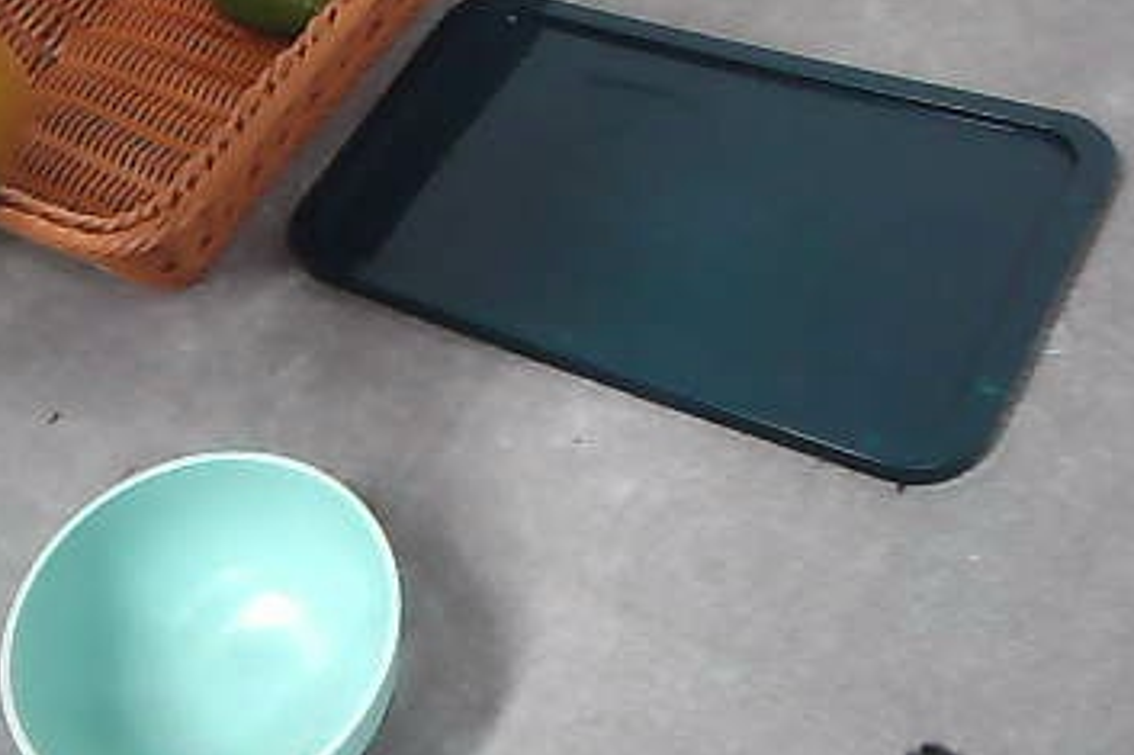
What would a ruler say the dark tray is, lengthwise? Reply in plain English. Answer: At its longest, the dark tray measures roughly 27 cm.
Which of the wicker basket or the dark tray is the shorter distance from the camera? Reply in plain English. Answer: Of the wicker basket and the dark tray, nearest the camera position is the dark tray.
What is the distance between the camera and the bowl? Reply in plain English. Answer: Looking through the camera, the bowl is about 47 cm away.
